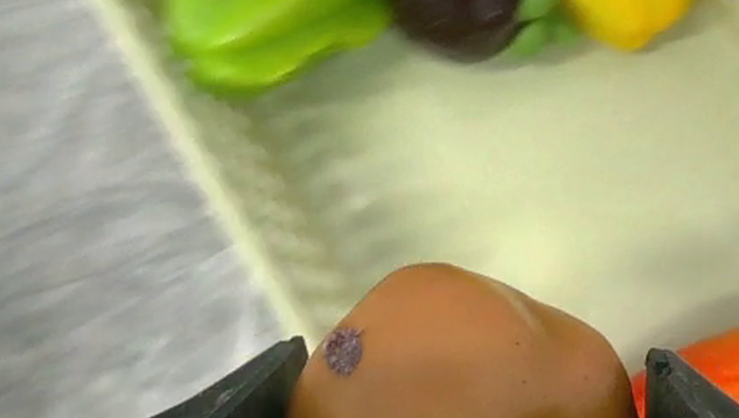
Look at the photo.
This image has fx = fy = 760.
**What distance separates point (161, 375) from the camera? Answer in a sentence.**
Point (161, 375) lies at roughly 32.5 centimetres from the camera.

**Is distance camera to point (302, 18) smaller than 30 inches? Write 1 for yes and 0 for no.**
1

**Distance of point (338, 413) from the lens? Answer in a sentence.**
Along the camera's viewing axis, point (338, 413) is 11.3 centimetres out.

